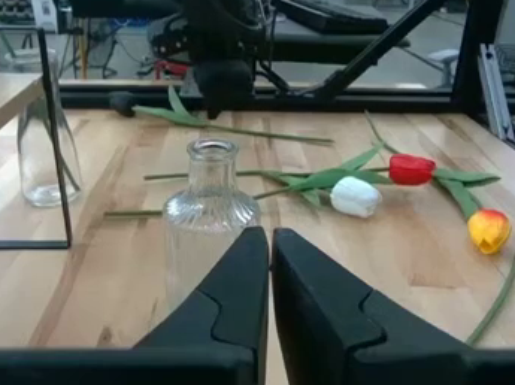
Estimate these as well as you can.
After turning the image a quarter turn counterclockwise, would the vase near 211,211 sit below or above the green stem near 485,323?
below

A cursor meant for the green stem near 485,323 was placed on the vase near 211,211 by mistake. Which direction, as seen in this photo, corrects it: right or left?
right

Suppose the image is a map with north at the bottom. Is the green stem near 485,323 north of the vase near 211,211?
yes

